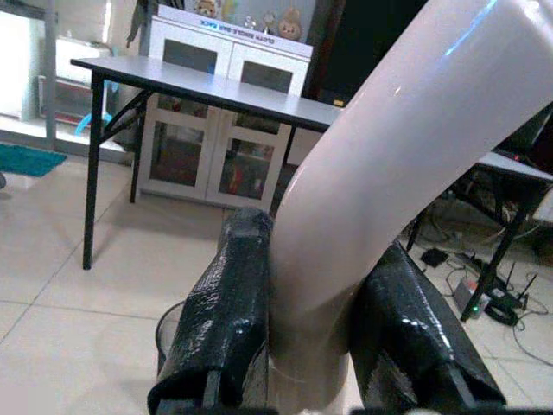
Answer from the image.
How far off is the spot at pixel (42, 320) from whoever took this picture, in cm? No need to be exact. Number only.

91

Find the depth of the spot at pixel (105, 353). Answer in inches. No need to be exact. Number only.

34

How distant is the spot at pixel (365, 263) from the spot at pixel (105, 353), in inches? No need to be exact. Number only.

39

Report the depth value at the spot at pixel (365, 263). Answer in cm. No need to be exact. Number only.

6

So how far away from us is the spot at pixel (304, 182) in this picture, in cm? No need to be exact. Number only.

6

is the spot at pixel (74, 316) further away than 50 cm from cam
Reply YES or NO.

YES.

